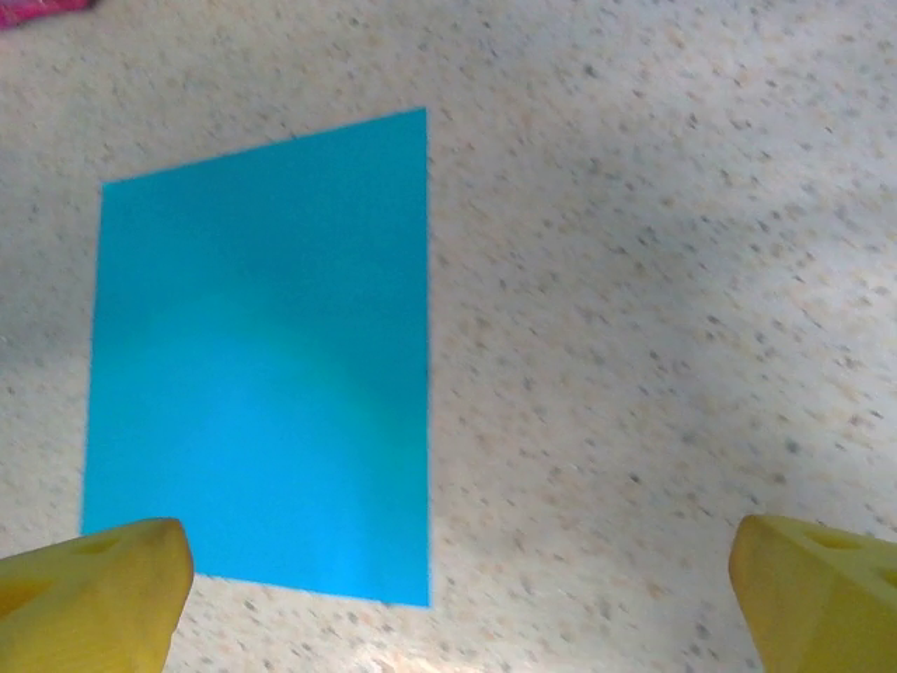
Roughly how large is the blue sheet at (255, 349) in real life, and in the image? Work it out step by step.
Physical span ≈ 19.4 cm
Edge pixels: (255, 149), (255, 581)
Apparent span = 581 − 149 = 432 px
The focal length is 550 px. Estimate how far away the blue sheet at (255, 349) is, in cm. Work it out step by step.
Depth = focal length × physical span / apparent span = 550 × 19.4 / 432 = 24.7 cm
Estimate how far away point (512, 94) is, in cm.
20.9
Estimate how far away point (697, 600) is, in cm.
16.8
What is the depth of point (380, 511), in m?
0.21
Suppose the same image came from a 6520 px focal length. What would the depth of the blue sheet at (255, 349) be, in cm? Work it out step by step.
Depth = focal length × physical span / apparent span = 6520 × 19.4 / 432 = 292.8 cm
